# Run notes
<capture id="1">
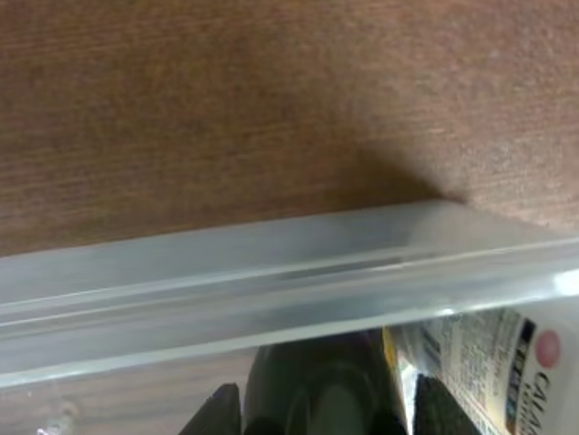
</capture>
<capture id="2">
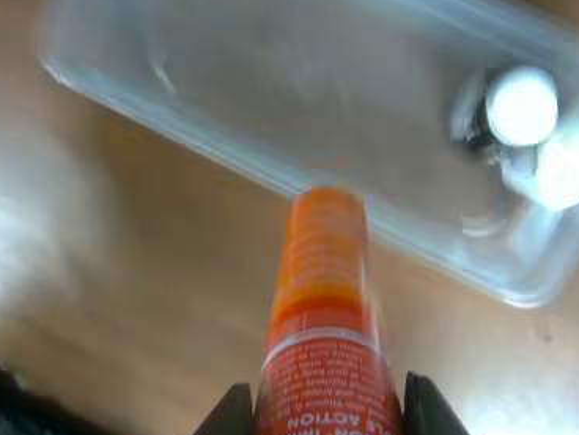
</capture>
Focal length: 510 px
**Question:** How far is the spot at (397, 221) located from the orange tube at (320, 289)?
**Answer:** 27.9 cm

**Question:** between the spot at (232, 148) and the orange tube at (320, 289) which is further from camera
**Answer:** The spot at (232, 148)

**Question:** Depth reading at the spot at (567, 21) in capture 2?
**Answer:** 33.6 cm

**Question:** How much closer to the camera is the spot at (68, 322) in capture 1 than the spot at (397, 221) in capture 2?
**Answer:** 22.0 cm

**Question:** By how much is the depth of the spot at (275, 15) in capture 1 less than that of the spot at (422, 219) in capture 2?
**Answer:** 22.4 cm

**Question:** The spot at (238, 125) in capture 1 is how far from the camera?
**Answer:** 15.6 cm

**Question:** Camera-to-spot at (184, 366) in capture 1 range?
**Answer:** 17.0 cm

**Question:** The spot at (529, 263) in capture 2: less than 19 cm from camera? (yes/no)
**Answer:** No

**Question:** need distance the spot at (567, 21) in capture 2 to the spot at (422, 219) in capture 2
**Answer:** 16.5 cm

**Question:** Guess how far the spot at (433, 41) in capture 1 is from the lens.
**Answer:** 15.7 cm

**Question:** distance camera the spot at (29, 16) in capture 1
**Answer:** 14.5 cm

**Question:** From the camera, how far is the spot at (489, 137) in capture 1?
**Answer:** 16.4 cm

